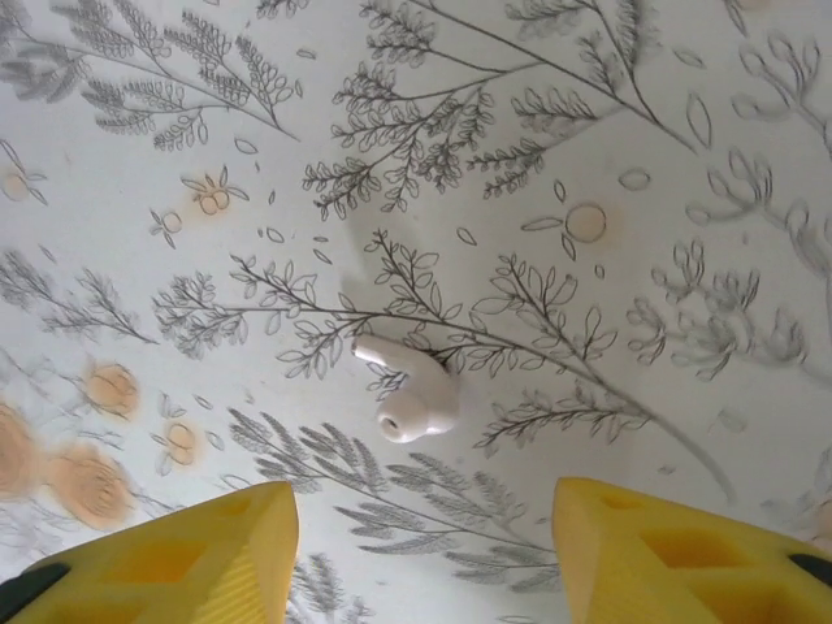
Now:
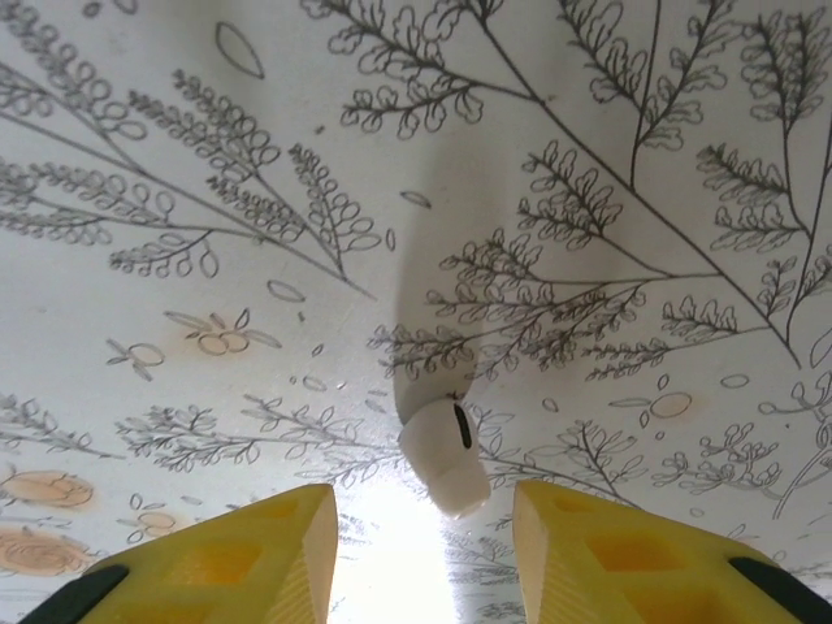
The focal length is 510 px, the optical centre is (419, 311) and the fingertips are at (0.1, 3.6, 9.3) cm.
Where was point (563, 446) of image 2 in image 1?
[503, 297]
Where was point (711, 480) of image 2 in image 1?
[710, 350]
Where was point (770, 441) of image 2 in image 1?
[742, 270]
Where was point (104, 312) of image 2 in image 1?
[150, 186]
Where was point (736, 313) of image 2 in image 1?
[582, 98]
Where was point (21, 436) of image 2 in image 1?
[101, 321]
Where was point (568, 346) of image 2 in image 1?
[452, 160]
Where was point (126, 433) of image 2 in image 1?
[160, 311]
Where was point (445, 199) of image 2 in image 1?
[322, 49]
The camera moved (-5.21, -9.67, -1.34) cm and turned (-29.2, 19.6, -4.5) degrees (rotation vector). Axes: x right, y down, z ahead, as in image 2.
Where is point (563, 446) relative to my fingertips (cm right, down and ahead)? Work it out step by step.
Same point in image 1: (503, 297)
Lens distortion: small
Without the rotation = (503, 297) rotated by (29.2, -19.6, 4.5) degrees = (335, 5)
Shift in y = 5 − 446 = -441 px
Pixels from centre = 5 − 311 = -306 px
Depth = (focal length × move down − pixels from centre × move ahead) ÷ shift = (510 × (-9.67) − (-306) × (-1.34)) ÷ (-441) = (-4931.7 − 410.04) ÷ (-441) = -5341.74 ÷ (-441) = 12.1 cm
Right of the camera = (x − centre x) × depth ÷ focal length = (563 − 419) × 12.1 ÷ 510 = 3.4 cm
Down from the camera = (y − centre y) × depth ÷ focal length = (446 − 311) × 12.1 ÷ 510 = 3.2 cm
Offset = (right, down, depth) − fingertips = (3.4, 3.2, 12.1) − (0.1, 3.6, 9.3) = (3.3, -0.4, 2.8) cm
Between the fingers? no
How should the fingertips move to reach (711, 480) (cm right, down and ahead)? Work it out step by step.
Same point in image 1: (710, 350)
Lens distortion: small
Without the rotation = (710, 350) rotated by (29.2, -19.6, 4.5) degrees = (528, 101)
Shift in y = 101 − 480 = -379 px
Pixels from centre = 101 − 311 = -210 px
Depth = (focal length × move down − pixels from centre × move ahead) ÷ shift = (510 × (-9.67) − (-210) × (-1.34)) ÷ (-379) = (-4931.7 − 281.4) ÷ (-379) = -5213.1 ÷ (-379) = 13.8 cm
Right of the camera ≈ 8.1 cm
Down from the camera ≈ 4.6 cm
Offset = (right, down, depth) − fingertips = (8.1, 4.6, 13.8) − (0.1, 3.6, 9.3) = (8.0, 1.0, 4.5) cm
Between the fingers? no
